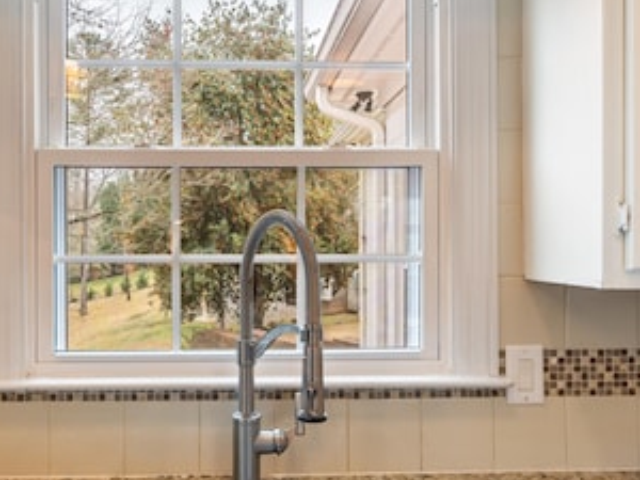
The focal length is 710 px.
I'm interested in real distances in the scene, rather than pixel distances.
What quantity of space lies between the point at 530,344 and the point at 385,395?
328 millimetres

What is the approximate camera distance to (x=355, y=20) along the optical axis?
167cm

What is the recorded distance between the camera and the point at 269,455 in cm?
143

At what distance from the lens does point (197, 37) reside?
63.2 inches

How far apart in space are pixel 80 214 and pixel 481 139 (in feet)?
2.89

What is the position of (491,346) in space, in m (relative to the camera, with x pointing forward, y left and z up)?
(1.54, -0.36, -0.23)

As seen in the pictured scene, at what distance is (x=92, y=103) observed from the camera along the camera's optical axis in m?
1.56

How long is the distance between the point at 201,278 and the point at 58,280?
0.31 metres

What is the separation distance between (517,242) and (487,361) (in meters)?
0.26

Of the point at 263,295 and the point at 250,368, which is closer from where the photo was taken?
the point at 250,368

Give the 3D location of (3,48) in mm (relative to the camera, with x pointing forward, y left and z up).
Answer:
(1419, 651, 393)

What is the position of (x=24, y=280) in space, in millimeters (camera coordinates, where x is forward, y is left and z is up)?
(1434, 619, -85)

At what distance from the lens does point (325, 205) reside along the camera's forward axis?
1.61m

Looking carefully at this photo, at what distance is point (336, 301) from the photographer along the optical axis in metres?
1.62

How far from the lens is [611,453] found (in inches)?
61.2

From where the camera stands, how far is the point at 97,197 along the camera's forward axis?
5.04 feet

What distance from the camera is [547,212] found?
4.80 ft

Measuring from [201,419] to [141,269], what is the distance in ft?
1.17

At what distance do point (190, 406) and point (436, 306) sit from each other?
0.58m
